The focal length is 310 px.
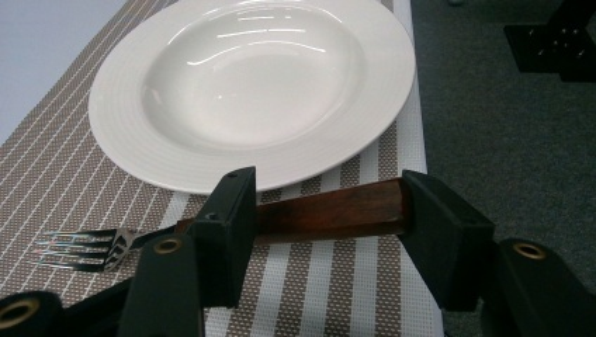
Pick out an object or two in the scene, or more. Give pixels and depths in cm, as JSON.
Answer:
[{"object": "white plate", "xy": [253, 84], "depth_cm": 23.3}, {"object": "striped placemat", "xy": [85, 176], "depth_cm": 20.6}]

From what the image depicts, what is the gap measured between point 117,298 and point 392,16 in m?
0.23

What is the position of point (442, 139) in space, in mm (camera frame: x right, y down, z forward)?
(558, -110, 1175)

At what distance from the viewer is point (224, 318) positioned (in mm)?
148

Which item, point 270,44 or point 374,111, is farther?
point 270,44

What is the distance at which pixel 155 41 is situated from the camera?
0.763 feet

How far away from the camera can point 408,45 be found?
0.651ft

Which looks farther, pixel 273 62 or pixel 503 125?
pixel 503 125

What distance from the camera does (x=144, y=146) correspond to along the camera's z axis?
0.17 metres

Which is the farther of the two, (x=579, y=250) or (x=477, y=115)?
(x=477, y=115)

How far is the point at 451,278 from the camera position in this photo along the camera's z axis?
72 millimetres

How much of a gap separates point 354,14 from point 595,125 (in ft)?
4.67

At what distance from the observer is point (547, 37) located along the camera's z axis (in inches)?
54.89

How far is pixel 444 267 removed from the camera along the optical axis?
74mm

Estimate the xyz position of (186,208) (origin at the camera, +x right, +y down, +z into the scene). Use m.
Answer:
(-0.067, 0.025, 0.185)

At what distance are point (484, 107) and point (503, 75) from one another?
23.1 centimetres

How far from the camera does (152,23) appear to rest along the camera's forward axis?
0.24 meters

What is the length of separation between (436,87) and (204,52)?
4.269ft
